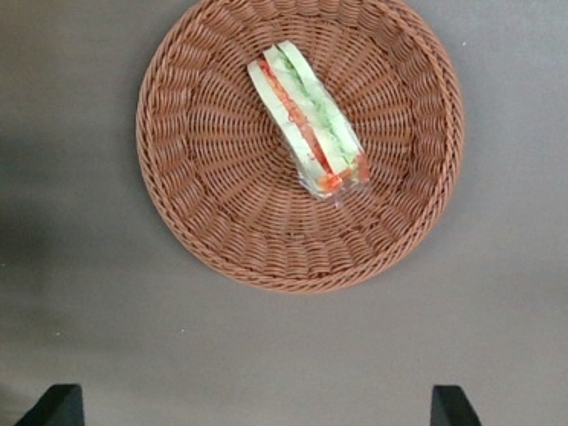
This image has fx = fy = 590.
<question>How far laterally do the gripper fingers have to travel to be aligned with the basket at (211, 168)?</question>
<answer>left by 78 mm</answer>
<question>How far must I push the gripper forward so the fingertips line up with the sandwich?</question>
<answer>344 mm</answer>
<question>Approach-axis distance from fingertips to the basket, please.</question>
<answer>426 mm</answer>
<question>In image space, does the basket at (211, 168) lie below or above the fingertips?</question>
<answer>above</answer>
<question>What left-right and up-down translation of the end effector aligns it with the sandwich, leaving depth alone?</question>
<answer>right by 14 mm and up by 68 mm</answer>
